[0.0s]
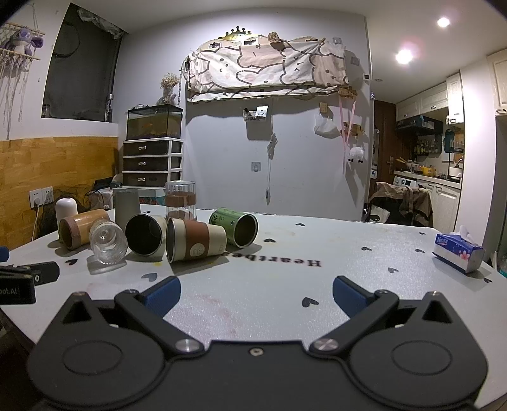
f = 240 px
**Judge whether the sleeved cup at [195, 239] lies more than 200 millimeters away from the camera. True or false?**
True.

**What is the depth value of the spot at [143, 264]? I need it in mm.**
That's 388 millimeters.

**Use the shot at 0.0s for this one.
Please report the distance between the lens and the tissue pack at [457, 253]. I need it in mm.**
It's roughly 377 millimeters from the lens.

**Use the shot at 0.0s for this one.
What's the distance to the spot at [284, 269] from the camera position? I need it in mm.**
I'd say 409 millimeters.

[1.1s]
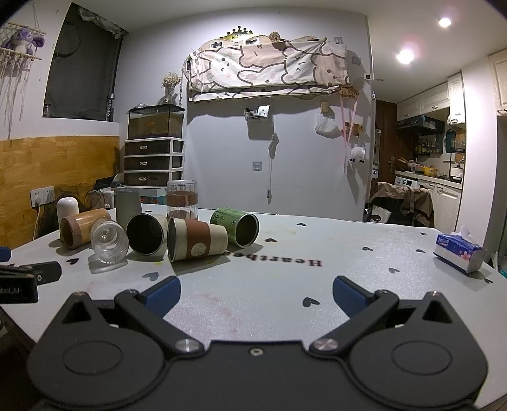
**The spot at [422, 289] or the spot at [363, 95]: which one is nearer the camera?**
It's the spot at [422, 289].

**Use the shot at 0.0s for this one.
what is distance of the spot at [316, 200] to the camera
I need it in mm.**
1344 millimeters or so.

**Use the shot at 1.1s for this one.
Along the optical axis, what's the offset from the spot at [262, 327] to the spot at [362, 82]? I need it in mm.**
849 millimeters more distance.

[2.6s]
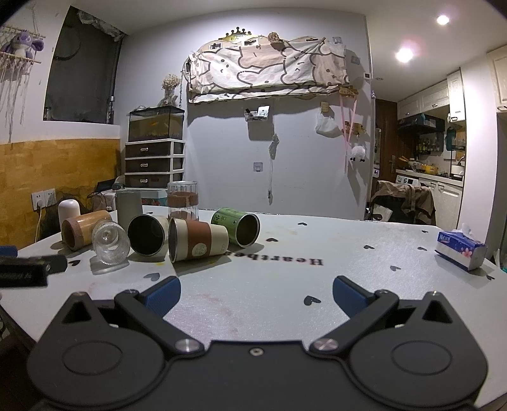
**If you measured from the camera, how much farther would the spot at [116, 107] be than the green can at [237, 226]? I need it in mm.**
That's about 906 millimeters.

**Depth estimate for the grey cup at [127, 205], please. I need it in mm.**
487 millimeters, roughly.

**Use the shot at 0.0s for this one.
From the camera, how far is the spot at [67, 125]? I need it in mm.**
About 939 millimeters.

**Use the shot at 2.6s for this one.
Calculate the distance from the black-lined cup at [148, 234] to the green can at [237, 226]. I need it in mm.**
181 millimeters

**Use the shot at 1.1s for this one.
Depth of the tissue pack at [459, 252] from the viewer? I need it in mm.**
Depth: 375 millimeters.

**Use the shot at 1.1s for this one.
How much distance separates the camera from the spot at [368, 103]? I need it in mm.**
Around 1138 millimeters.

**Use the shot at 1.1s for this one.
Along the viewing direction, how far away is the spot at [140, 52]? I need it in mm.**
1238 millimeters.

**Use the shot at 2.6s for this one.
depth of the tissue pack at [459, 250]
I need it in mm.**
I'd say 375 millimeters.

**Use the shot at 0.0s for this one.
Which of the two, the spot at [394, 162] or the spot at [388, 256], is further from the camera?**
The spot at [394, 162], I'd say.

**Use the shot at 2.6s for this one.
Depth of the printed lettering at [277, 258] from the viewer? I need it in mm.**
452 millimeters from the camera.

